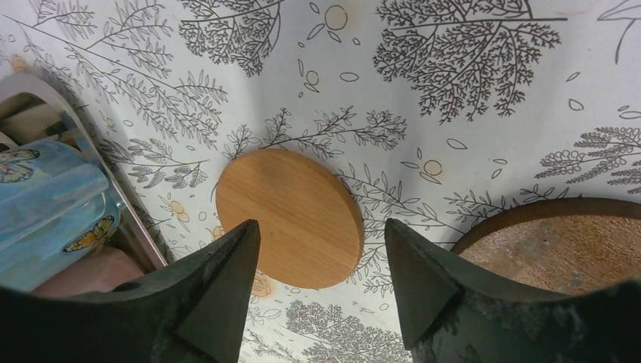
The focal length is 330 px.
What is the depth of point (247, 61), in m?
0.148
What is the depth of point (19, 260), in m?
0.182
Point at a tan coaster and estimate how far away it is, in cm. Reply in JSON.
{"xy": [277, 189], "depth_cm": 17.0}
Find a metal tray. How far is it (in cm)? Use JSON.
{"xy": [25, 91], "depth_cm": 20.6}
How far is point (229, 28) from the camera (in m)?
0.144
